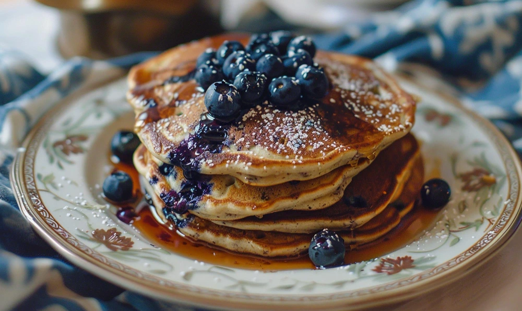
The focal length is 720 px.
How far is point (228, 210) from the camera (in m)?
0.277
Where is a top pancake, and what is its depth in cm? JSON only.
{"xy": [268, 127], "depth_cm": 28.6}
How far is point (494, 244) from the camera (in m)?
0.273
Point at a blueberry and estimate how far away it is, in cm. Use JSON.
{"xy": [327, 249], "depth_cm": 27.4}
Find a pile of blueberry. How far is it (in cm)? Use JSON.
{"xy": [260, 73], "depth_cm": 29.1}
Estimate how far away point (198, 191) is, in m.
0.284
